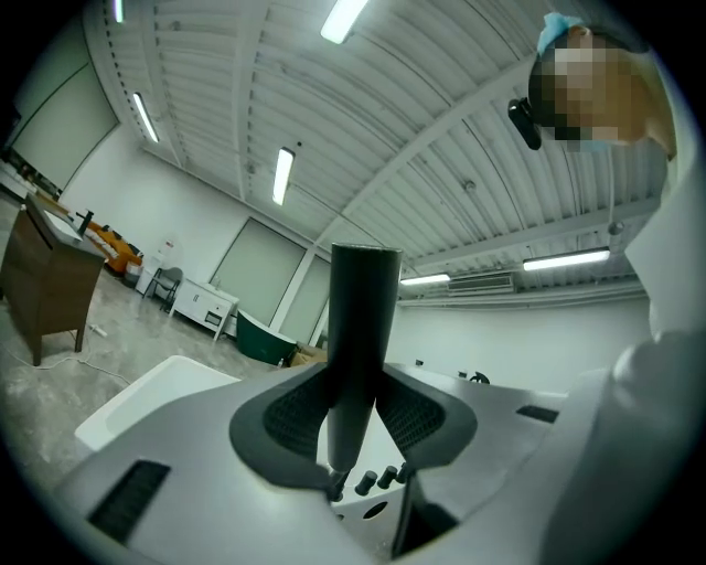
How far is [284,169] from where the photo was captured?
1828 mm

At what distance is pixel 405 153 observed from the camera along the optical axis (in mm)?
1348

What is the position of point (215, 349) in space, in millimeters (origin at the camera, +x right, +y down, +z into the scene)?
(-2148, 1057, 2109)

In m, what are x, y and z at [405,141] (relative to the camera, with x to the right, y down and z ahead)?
(0.552, -1.448, 1.371)

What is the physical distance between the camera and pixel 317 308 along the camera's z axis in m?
4.020

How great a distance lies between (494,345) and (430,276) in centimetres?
190.4

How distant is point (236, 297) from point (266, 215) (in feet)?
6.559

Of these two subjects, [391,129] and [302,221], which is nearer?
[391,129]

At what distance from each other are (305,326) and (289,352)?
89.0 cm

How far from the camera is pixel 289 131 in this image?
1.599 metres

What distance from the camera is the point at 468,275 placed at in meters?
2.843

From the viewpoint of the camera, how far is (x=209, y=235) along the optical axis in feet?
9.448

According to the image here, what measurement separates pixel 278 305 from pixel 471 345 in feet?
14.057

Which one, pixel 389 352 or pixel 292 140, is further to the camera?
pixel 389 352

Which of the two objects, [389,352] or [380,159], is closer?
[380,159]

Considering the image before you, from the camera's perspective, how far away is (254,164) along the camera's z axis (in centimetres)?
223.0

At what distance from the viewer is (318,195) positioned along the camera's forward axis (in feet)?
8.621

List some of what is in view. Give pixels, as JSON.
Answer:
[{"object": "shower head handle", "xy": [361, 330]}]
